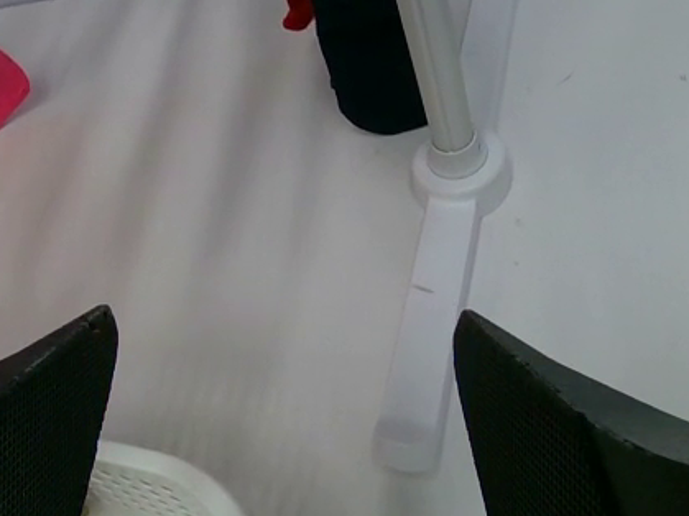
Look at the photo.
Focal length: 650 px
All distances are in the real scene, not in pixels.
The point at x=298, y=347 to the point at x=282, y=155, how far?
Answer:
As the crow flies, the point at x=298, y=347 to the point at x=282, y=155 is 0.154 metres.
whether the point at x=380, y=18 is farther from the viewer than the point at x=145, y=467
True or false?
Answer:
True.
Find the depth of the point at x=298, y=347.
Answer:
The scene depth at the point at x=298, y=347 is 0.381 metres.
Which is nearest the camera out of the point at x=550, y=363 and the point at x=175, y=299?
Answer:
From the camera's viewpoint, the closer of the point at x=550, y=363 and the point at x=175, y=299 is the point at x=550, y=363.
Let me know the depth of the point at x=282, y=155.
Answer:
Measured from the camera, the point at x=282, y=155 is 0.465 metres away.
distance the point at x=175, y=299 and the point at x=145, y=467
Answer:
The point at x=175, y=299 and the point at x=145, y=467 sit about 0.166 metres from each other.
